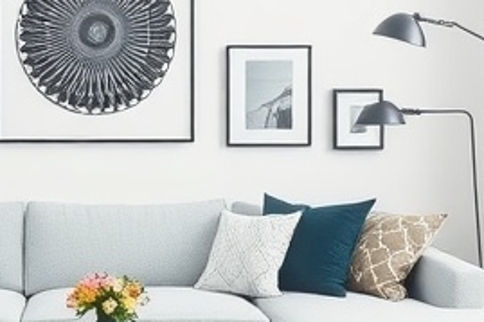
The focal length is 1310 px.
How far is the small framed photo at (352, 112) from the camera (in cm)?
597.7
